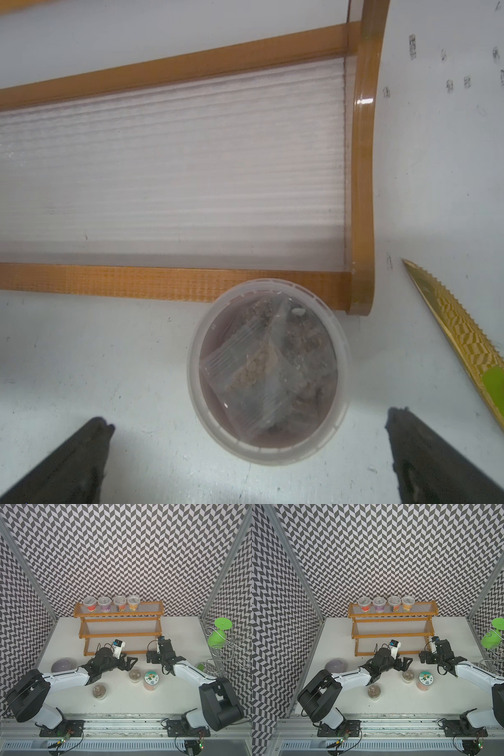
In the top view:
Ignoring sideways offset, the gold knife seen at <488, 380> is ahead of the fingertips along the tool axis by 5 cm.
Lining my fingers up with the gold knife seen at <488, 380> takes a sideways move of 14 cm to the right.
